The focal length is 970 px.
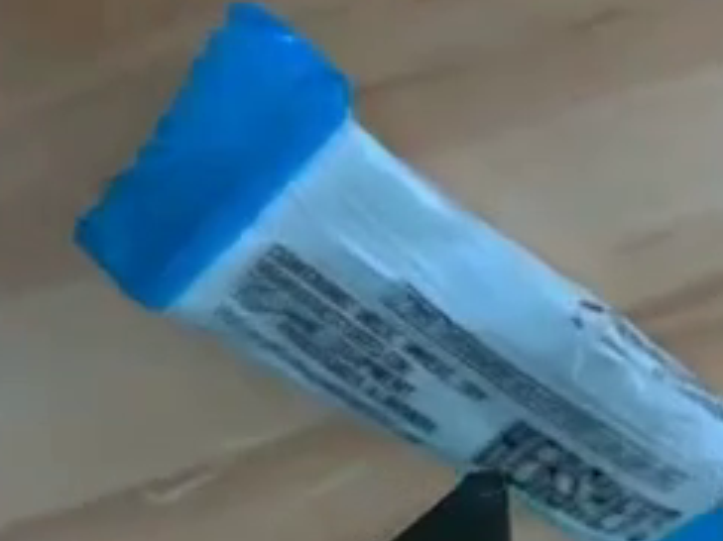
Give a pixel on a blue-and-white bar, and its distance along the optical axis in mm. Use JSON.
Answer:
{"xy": [438, 381], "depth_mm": 107}

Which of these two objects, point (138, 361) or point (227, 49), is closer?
point (227, 49)

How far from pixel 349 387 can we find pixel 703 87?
0.166 feet

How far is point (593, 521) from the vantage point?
0.119 meters

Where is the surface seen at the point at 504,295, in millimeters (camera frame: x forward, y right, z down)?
(101, 15, 3)

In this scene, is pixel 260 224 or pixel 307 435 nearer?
pixel 260 224

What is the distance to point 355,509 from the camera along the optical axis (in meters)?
0.142

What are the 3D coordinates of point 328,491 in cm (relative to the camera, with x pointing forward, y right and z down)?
(14.0, -0.4, 3.2)

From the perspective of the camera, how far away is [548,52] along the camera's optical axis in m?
0.100

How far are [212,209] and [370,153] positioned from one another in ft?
0.053

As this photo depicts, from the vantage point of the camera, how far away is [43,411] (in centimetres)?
13.4

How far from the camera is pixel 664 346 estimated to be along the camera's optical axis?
0.121m

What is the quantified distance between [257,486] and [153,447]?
15mm

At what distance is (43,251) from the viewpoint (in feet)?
0.389

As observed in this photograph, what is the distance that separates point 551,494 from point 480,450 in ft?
0.040

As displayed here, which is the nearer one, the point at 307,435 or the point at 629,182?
the point at 629,182

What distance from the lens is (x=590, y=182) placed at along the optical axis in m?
0.108

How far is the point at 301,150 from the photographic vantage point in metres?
0.093
